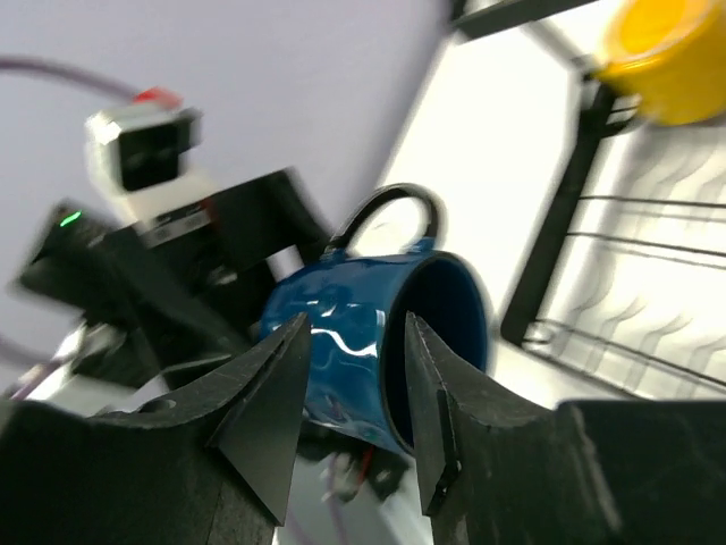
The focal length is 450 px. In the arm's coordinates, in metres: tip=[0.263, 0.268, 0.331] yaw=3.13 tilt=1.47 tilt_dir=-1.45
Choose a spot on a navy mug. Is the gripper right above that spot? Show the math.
Navy mug: pixel (356, 300)
Where the gripper would land: (724, 433)
Offset right in the picture ≈ -0.019 m
Offset up in the picture ≈ 0.021 m
Picture right, in the arm's axes = (cos(yaw), sin(yaw)) = (cos(3.13), sin(3.13)) = (-1.000, 0.012)
Picture up, in the arm's axes = (-sin(yaw), cos(yaw)) = (-0.012, -1.000)
Move = offset right × picture right + offset up × picture up = -0.019 × (-1.000, 0.012) + 0.021 × (-0.012, -1.000) = (0.019, -0.021) m
Target = tip + move = (0.263, 0.268) + (0.019, -0.021) = (0.282, 0.247) m
Length of the move = √(0.019² + (-0.021)²) = 0.028 m
Lined up (within 0.02 m)? 0.028 ≥ 0.02, so no
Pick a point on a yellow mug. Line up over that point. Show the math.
Yellow mug: pixel (664, 45)
Where the gripper would land: (724, 433)
Offset right in the picture ≈ 0.084 m (measured in the arm's xy plane; from this camera angle, the point appears left of the landing spot)
Offset up in the picture ≈ 0.239 m
Picture right, in the arm's axes = (cos(yaw), sin(yaw)) = (cos(3.13), sin(3.13)) = (-1.000, 0.012)
Picture up, in the arm's axes = (-sin(yaw), cos(yaw)) = (-0.012, -1.000)
Move = offset right × picture right + offset up × picture up = 0.084 × (-1.000, 0.012) + 0.239 × (-0.012, -1.000) = (-0.087, -0.238) m
Target = tip + move = (0.263, 0.268) + (-0.087, -0.238) = (0.176, 0.030) m
Length of the move = √((-0.087)² + (-0.238)²) = 0.253 m
Lined up to begin with (within 0.02 m)? 0.253 ≥ 0.02, so no
